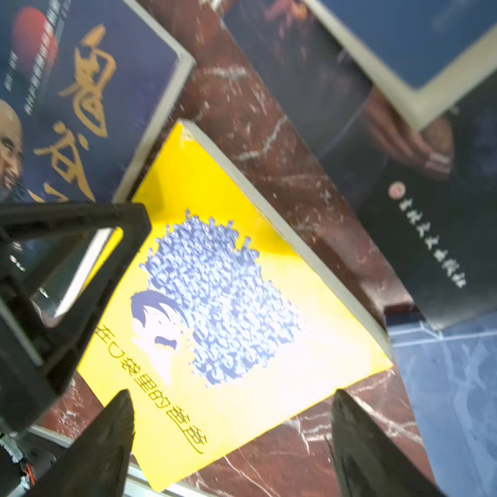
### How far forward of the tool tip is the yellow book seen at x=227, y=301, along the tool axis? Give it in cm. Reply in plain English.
Depth-wise, along the approach, the yellow book seen at x=227, y=301 lies in front of the fingers by 6.2 centimetres.

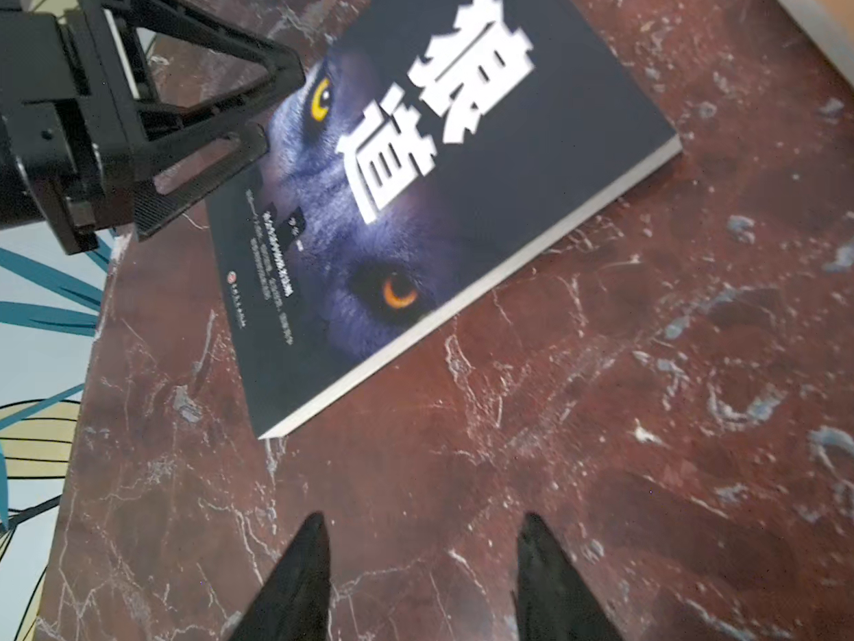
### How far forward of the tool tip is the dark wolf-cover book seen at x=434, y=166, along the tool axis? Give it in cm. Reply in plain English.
Depth-wise, along the approach, the dark wolf-cover book seen at x=434, y=166 lies in front of the fingers by 12.4 centimetres.

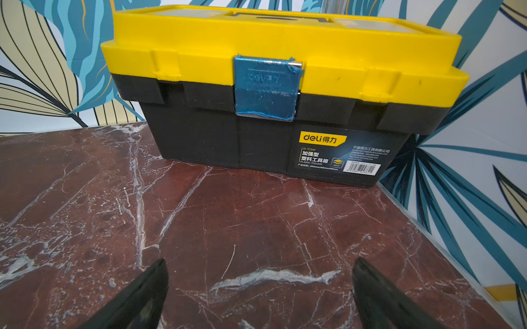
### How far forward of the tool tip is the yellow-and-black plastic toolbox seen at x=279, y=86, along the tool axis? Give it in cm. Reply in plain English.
Depth-wise, along the approach, the yellow-and-black plastic toolbox lies in front of the fingers by 13.3 centimetres.

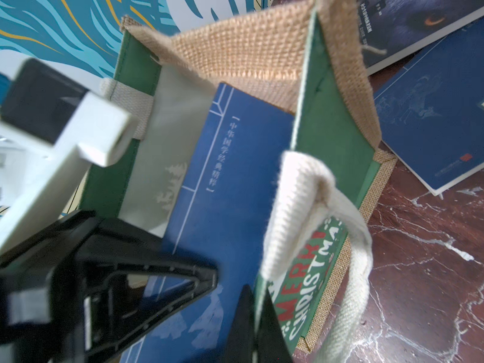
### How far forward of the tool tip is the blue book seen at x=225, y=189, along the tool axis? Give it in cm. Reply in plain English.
Depth-wise, along the approach, the blue book seen at x=225, y=189 lies in front of the fingers by 5.0 centimetres.

